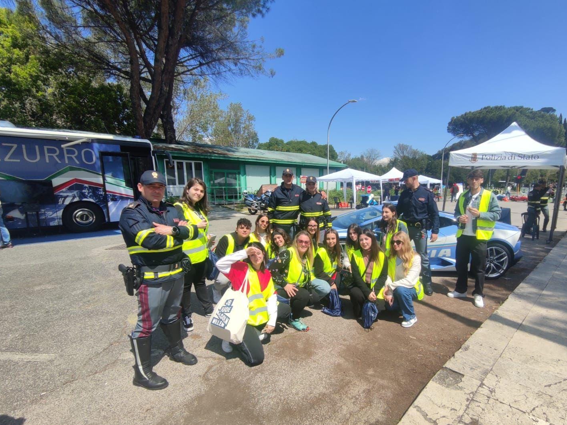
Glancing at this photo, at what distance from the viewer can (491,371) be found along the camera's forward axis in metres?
2.31

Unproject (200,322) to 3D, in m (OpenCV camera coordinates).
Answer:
(-1.02, 1.36, 3.30)

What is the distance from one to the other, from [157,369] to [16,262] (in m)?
5.44

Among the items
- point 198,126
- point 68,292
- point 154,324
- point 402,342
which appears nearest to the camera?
point 154,324

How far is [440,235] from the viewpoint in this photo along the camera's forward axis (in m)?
4.53

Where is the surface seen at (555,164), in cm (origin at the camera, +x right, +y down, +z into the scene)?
(627, -110, 619)

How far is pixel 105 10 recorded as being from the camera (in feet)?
38.9

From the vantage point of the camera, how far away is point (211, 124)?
3237 centimetres

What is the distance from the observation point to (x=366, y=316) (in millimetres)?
3091

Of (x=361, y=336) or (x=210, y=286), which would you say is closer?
(x=361, y=336)

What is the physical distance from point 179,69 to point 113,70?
12.5ft

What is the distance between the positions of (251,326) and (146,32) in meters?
16.0

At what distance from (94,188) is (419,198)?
909cm

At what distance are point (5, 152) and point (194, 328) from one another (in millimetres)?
8129

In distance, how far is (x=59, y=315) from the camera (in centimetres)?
343

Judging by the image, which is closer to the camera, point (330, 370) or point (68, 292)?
point (330, 370)

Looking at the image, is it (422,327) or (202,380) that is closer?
(202,380)

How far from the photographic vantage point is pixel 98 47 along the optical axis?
46.3 feet

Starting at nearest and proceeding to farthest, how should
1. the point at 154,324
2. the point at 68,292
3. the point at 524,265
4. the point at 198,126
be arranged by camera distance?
the point at 154,324 < the point at 68,292 < the point at 524,265 < the point at 198,126

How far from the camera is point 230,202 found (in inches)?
731

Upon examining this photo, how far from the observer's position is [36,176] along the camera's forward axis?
7.53 m

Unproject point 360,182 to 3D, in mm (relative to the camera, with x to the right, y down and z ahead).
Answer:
(12375, -4838, 43005)

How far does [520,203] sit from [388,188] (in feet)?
34.9
